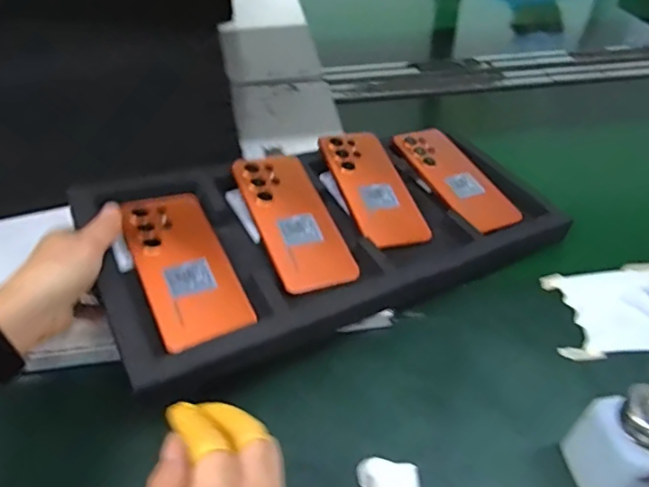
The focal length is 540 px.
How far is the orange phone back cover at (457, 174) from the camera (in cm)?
62.8
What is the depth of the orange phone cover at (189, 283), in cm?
47.0
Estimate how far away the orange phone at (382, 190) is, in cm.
58.9
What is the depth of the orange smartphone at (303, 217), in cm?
52.9
